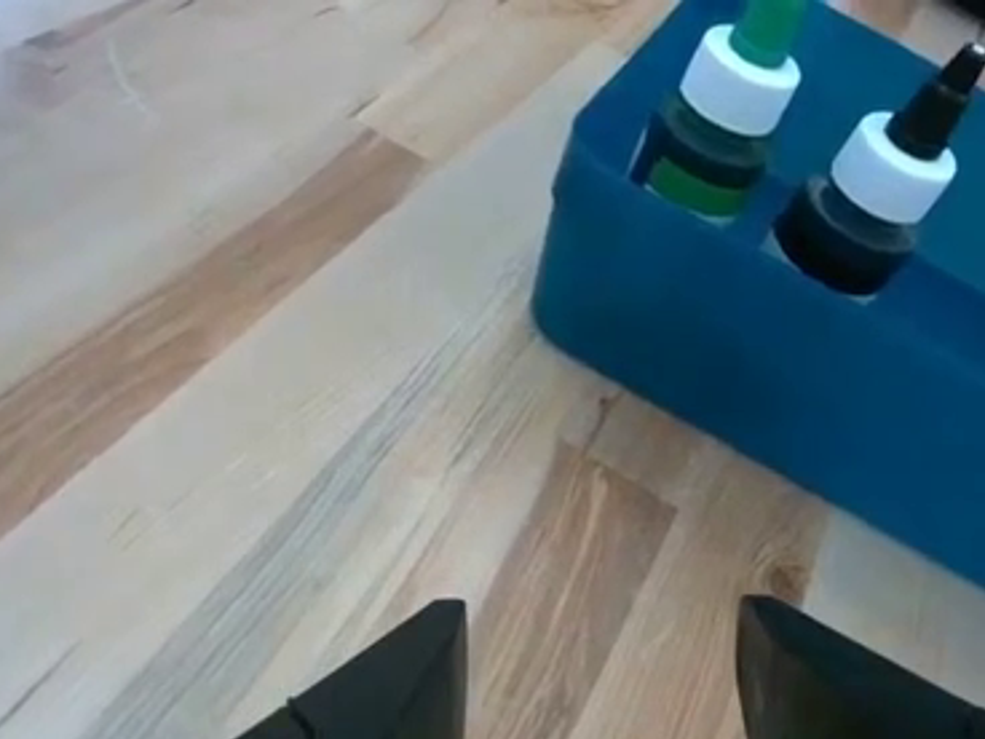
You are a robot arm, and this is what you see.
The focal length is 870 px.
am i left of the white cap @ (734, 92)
Yes.
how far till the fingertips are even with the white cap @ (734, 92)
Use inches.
5.4
